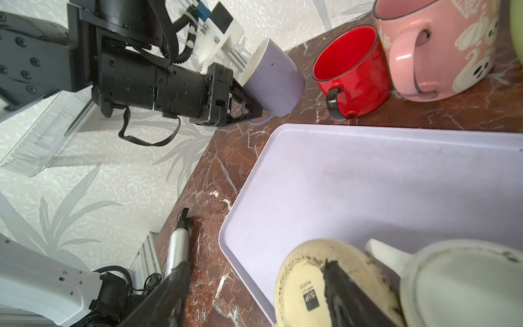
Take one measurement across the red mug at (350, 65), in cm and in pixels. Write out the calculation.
Actual span ≈ 11.4 cm
Endpoints: (337, 37), (371, 111)
Span in the image = √((371 - 337)² + (111 - 37)²) = 81 px
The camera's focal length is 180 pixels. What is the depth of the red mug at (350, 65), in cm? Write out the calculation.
Depth = focal length · actual span / span in the image = 180 · 11.4 / 81 = 25.3 cm
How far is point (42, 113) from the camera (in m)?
0.47
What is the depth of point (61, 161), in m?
0.53
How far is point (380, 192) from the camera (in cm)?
21.8
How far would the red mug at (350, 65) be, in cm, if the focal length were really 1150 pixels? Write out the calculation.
Depth = focal length · actual span / span in the image = 1150 · 11.4 / 81 = 161.9 cm
